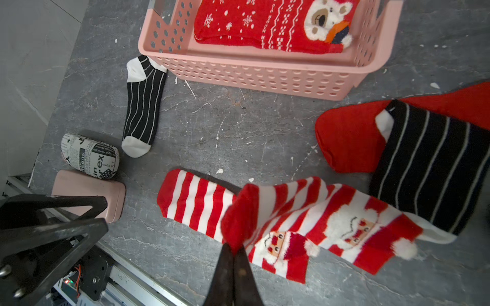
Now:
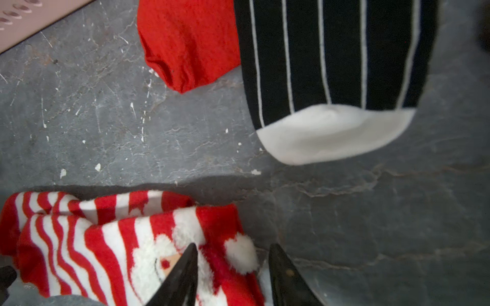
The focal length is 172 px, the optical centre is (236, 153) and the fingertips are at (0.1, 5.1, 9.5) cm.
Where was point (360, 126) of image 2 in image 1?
[427, 229]
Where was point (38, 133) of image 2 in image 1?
[210, 139]
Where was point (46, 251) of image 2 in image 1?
[192, 208]
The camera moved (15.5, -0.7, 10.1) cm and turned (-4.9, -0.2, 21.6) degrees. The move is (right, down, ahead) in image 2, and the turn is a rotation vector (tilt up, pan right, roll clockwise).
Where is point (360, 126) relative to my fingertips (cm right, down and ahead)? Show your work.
Match in image 1: (427, 229)
Lens distortion: small
Corrected for the turn = (427, 229) rotated by (4.9, 0.2, -21.6) degrees = (437, 139)
Parallax in x = 437 - 360 = 77 px
Pixels from centre = 437 - 236 = 201 px
Depth = (focal length * move right - pixels from centre * move ahead) / parallax = (172 * 15.5 - 201 * 10.1) / 77 = (2666 - 2030.1) / 77 = 635.9 / 77 = 8.3 cm
Right of the camera ~ 6.1 cm
Down from the camera ~ -1.2 cm
Offset = (right, down, depth) - fingertips = (6.1, -1.2, 8.3) - (0.1, 5.1, 9.5) = (6.0, -6.3, -1.2) cm
Would closing now pinch that exact spot? no
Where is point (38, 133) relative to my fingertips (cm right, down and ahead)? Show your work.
Match in image 1: (210, 139)
Lens distortion: small
Corrected for the turn = (210, 139) rotated by (4.9, 0.2, -21.6) degrees = (204, 135)
Parallax in x = 204 - 38 = 166 px
Pixels from centre = 204 - 236 = -32 px
Depth = (focal length * move right - pixels from centre * move ahead) / parallax = (172 * 15.5 - (-32) * 10.1) / 166 = (2666 - (-323.2)) / 166 = 2989.2 / 166 = 18.0 cm
Right of the camera = (x - centre x) * depth / focal length = (38 - 236) * 18.0 / 172 = -20.7 cm
Down from the camera = (y - centre y) * depth / focal length = (133 - 153) * 18.0 / 172 = -2.1 cm
Offset = (right, down, depth) - fingertips = (-20.7, -2.1, 18.0) - (0.1, 5.1, 9.5) = (-20.8, -7.2, 8.5) cm
Would closing now pinch that exact spot? no
